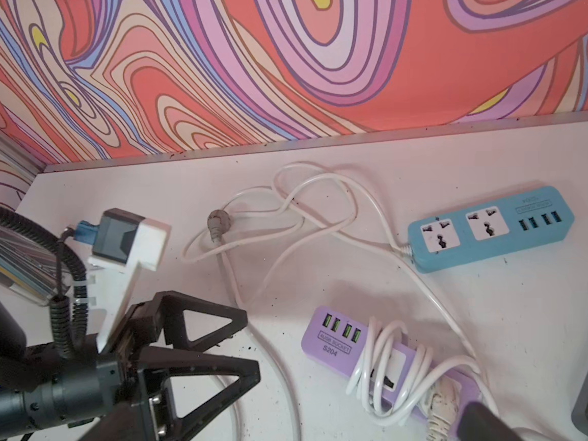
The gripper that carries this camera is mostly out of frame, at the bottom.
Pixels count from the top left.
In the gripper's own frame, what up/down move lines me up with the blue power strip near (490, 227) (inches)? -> down by 3.1
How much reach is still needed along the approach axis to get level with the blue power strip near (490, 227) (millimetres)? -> 278
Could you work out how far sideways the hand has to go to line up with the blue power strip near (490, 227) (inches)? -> right by 8.4
